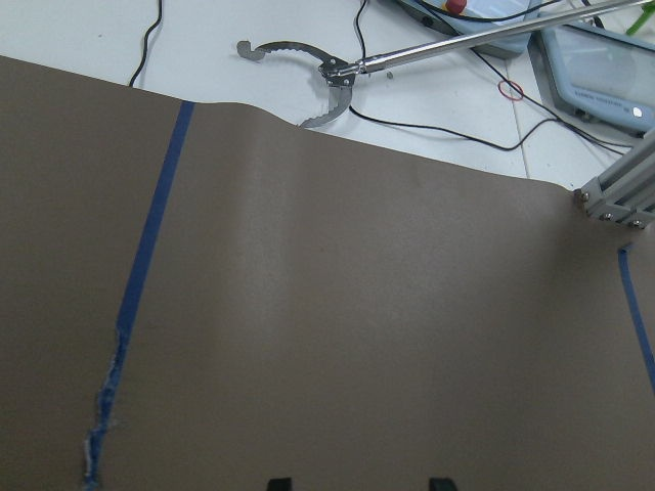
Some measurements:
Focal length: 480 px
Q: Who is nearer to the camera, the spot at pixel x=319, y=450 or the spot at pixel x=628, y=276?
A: the spot at pixel x=319, y=450
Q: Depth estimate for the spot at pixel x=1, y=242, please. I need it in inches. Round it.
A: 12 in
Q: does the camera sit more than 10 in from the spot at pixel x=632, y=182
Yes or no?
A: yes
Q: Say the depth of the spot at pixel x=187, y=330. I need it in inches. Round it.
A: 12 in
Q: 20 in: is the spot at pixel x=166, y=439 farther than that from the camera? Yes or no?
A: no
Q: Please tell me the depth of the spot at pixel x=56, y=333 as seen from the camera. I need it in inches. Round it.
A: 11 in
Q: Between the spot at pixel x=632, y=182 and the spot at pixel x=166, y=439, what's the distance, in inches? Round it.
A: 16 in
